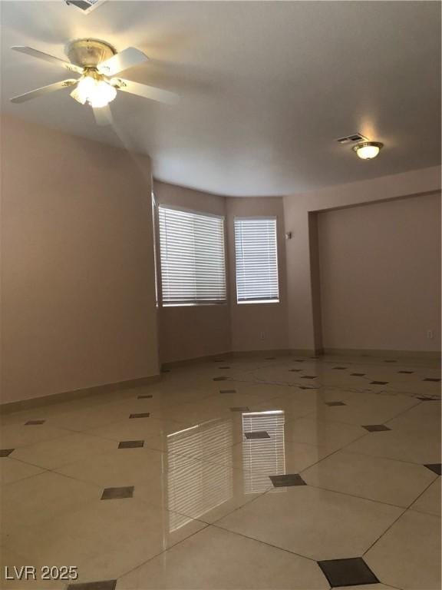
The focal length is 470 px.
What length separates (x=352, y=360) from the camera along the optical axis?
7.26 m

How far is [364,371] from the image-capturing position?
6.16m

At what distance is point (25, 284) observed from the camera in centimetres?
461

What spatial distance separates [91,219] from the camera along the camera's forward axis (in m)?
5.25

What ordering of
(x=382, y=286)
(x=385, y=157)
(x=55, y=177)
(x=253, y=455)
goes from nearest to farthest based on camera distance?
(x=253, y=455), (x=55, y=177), (x=385, y=157), (x=382, y=286)

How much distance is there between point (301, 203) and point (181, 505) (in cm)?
675

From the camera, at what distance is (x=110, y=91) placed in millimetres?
3338

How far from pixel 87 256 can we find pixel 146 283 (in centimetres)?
90

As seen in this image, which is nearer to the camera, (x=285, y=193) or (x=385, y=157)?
(x=385, y=157)

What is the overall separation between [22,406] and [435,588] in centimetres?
392

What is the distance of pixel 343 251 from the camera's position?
26.5 ft

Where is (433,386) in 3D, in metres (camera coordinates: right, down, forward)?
(2.23, 0.96, 4.95)

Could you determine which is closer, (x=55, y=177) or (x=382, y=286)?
(x=55, y=177)

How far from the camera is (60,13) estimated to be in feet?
9.70

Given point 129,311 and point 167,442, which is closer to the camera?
point 167,442

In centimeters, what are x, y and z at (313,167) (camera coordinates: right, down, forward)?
(130, -180, 663)

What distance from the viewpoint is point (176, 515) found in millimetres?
2129

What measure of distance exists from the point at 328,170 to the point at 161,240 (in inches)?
105

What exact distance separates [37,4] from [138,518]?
2.97 meters

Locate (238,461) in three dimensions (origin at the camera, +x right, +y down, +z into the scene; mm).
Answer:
(104, 1000, 2838)

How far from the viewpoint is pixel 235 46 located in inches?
136

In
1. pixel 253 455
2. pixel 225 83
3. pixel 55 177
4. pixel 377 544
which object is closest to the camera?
pixel 377 544

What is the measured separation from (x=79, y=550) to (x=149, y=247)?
14.4ft
